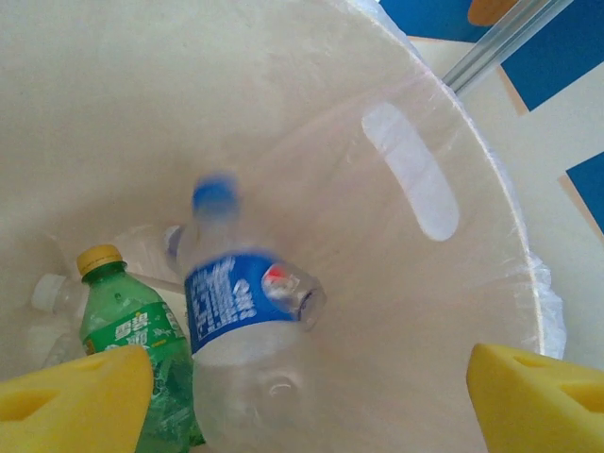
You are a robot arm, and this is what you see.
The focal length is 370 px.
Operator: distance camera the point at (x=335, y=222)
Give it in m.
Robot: The depth is 0.255 m.
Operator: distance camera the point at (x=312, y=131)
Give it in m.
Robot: The depth is 0.214 m.
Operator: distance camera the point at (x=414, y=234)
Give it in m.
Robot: The depth is 0.217 m.
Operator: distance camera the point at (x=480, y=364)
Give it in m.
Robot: The depth is 0.088 m.
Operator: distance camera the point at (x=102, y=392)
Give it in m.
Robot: The depth is 0.074 m.
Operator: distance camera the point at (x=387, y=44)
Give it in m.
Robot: The depth is 0.193 m.
